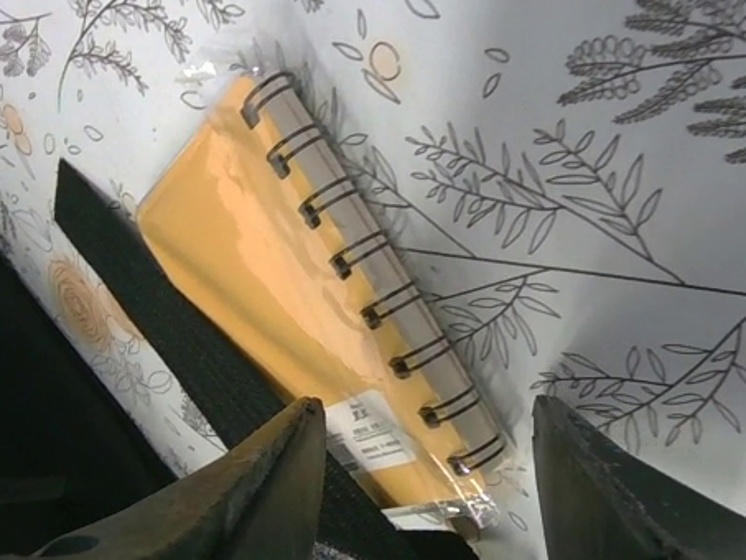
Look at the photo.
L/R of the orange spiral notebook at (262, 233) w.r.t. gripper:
left
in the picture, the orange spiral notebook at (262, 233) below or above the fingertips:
above
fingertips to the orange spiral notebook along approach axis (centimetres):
4
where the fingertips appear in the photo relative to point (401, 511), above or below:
above
